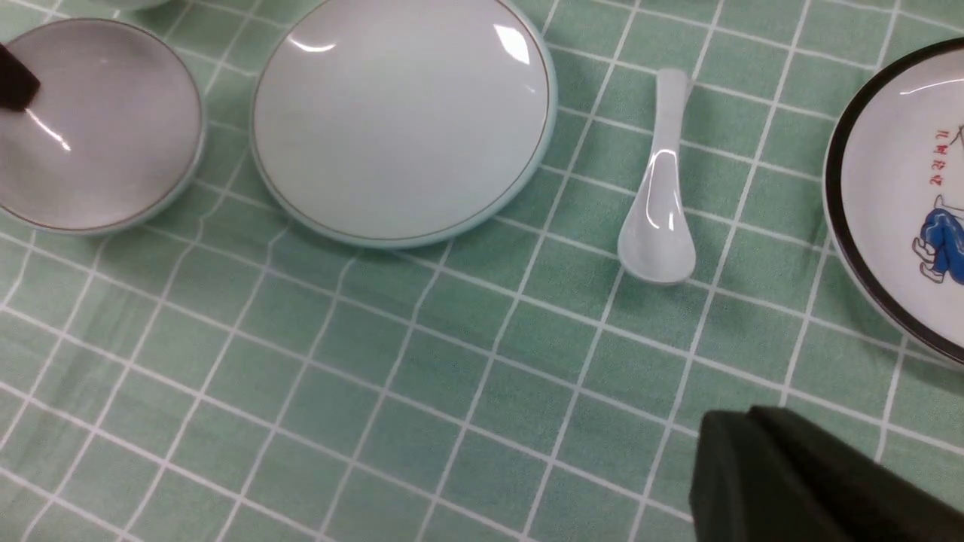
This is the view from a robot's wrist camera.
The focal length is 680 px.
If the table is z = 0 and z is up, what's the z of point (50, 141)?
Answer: It's 2.2 centimetres up.
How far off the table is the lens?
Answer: It's 35.8 centimetres up.
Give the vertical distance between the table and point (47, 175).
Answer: It's 2.0 centimetres up.
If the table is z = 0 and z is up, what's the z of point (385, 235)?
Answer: It's 1.7 centimetres up.
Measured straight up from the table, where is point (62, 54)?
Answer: Its height is 3.1 centimetres.
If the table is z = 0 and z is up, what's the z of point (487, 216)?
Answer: It's 2.0 centimetres up.
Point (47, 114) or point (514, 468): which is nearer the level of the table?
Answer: It's point (514, 468).
